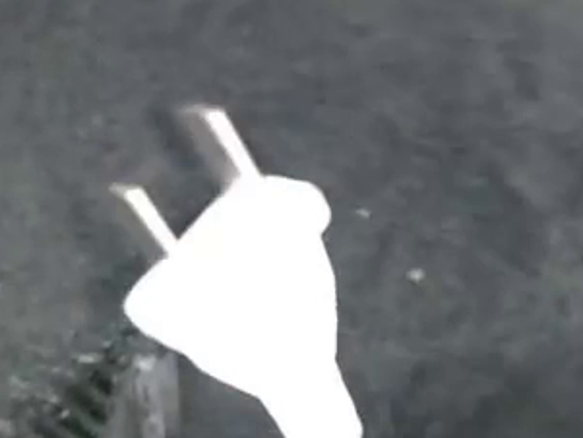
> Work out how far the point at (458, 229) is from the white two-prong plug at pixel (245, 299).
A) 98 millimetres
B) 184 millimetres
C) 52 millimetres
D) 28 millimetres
D
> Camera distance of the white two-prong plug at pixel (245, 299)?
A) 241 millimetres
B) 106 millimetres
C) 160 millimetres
B
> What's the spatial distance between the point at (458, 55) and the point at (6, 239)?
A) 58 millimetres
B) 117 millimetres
A
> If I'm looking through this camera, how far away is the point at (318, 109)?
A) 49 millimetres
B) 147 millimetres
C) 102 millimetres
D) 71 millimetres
C
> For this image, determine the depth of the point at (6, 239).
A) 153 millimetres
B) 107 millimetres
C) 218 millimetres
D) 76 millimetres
B
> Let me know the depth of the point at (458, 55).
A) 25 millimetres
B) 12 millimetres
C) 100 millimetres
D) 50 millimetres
C
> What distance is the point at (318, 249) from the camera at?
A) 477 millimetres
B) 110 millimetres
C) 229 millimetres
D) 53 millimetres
B
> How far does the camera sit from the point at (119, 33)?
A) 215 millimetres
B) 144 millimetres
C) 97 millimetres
C
